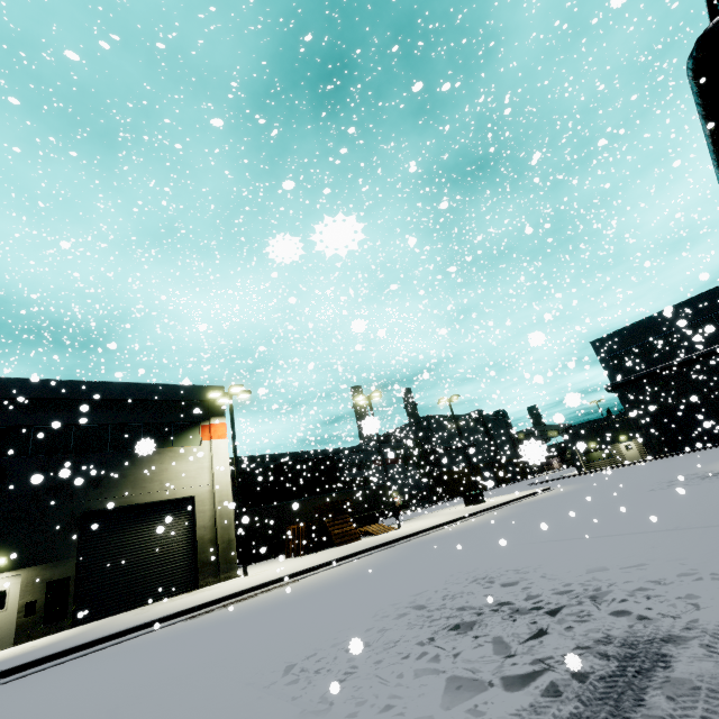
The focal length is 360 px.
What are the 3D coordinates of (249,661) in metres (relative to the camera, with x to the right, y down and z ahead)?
(-1.98, 5.46, 6.51)

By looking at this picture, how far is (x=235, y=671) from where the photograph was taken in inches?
243

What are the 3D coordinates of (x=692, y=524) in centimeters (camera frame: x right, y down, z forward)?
(806, 398, 870)

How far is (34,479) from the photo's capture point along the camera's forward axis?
408cm

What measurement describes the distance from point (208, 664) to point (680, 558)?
8946 millimetres

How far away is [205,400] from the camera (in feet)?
72.8

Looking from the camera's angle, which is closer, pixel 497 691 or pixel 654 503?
pixel 497 691

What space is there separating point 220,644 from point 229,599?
600cm

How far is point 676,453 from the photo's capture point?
1478 inches

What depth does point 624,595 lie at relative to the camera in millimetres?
5438

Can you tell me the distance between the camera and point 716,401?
37.4 meters

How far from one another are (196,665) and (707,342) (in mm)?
51627

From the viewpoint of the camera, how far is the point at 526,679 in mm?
3859

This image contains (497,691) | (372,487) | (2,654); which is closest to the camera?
(497,691)

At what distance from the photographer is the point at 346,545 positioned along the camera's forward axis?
21.9 meters

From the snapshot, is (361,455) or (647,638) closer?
(647,638)

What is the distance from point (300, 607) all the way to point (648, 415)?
155 feet

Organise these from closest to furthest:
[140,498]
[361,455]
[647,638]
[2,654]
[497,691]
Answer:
[497,691] → [647,638] → [2,654] → [140,498] → [361,455]

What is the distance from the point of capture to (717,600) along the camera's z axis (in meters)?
4.61

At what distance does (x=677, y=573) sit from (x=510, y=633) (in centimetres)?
313

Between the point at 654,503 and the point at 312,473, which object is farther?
the point at 312,473

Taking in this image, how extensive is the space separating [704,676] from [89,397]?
22856mm

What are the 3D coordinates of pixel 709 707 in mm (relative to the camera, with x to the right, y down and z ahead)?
(2795, 2777, 2871)
